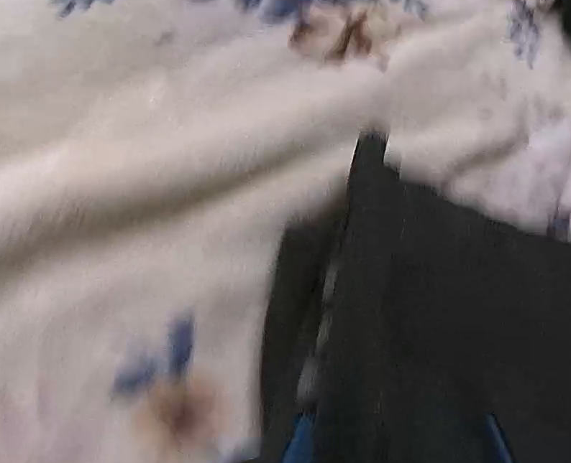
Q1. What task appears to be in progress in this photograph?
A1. Possibly handling or folding fabric

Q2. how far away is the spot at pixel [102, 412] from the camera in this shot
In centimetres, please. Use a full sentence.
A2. Judging by eye, the spot at pixel [102, 412] is 13.7 cm from the camera.

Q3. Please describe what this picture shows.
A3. A blurry close-up shows a dark, fabric-like item lying on wrinkled cream cloth with a blue and brown floral pattern, with small bits of blue visible at the bottom edge.

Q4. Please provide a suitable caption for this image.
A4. Dark item on floral cream fabric

